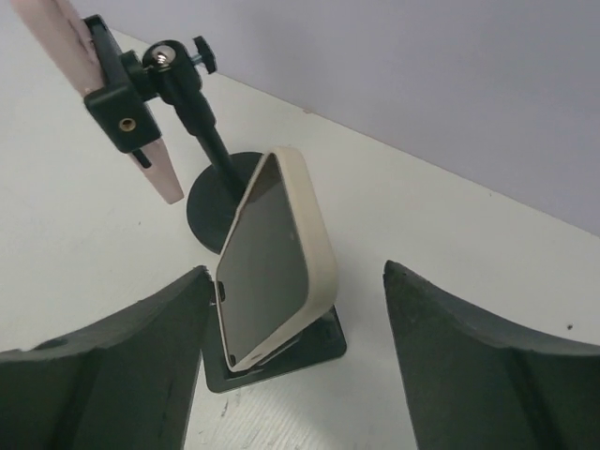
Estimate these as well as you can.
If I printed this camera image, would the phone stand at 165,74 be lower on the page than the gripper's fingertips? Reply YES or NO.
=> NO
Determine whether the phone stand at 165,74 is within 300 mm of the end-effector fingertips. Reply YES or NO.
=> YES
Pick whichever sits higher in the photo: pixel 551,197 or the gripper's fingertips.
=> pixel 551,197
